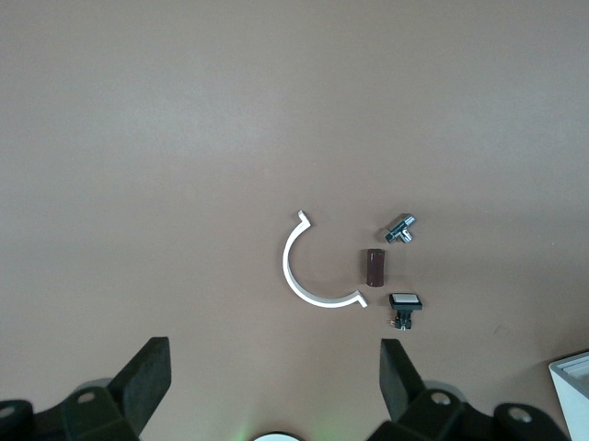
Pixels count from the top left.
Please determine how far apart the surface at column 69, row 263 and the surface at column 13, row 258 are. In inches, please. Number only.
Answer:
4.3
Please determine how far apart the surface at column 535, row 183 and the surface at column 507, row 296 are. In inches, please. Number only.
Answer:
7.9
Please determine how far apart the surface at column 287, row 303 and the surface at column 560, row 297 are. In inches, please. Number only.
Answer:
18.9
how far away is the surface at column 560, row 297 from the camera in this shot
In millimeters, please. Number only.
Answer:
622
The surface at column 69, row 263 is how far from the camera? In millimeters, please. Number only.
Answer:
657
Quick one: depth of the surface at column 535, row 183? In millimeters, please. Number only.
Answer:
588
